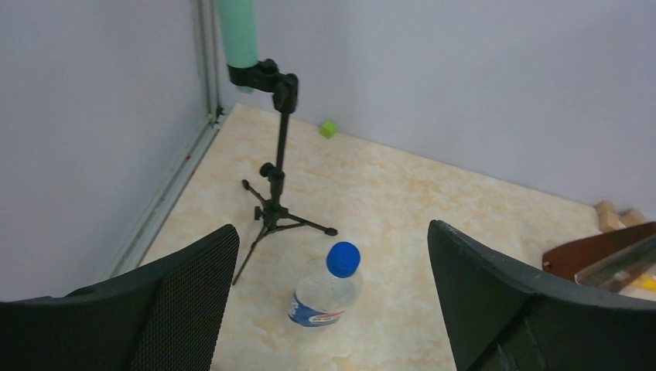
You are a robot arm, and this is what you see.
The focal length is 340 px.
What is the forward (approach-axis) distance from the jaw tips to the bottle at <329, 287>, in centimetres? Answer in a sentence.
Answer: Only counting the approach direction, the bottle at <329, 287> is forward of the fingertip plane by 5.6 centimetres.
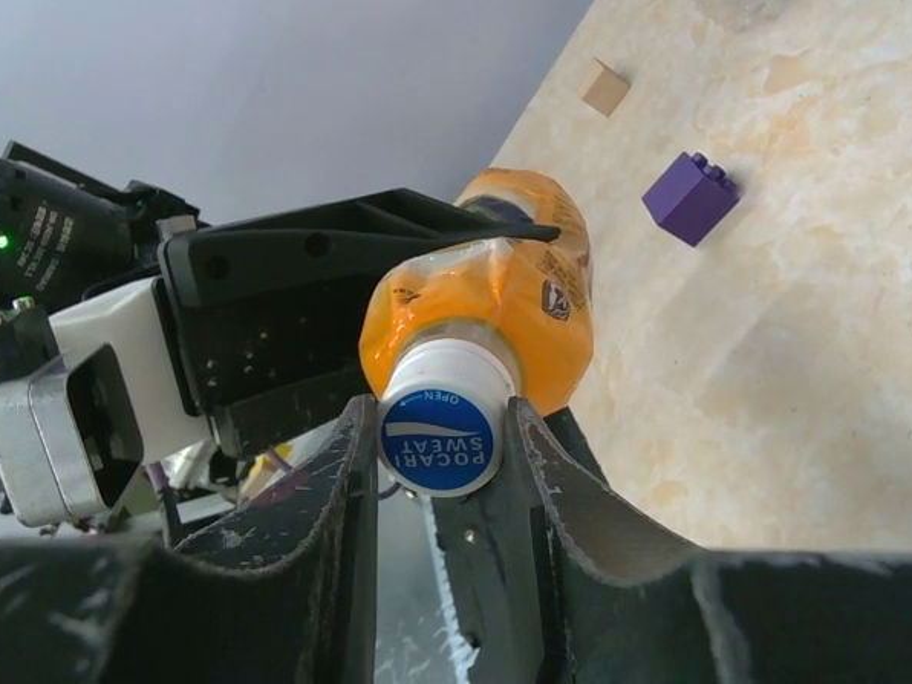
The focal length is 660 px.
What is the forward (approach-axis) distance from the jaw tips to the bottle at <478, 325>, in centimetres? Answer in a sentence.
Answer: Only counting the approach direction, the bottle at <478, 325> is forward of the fingertip plane by 2.9 centimetres.
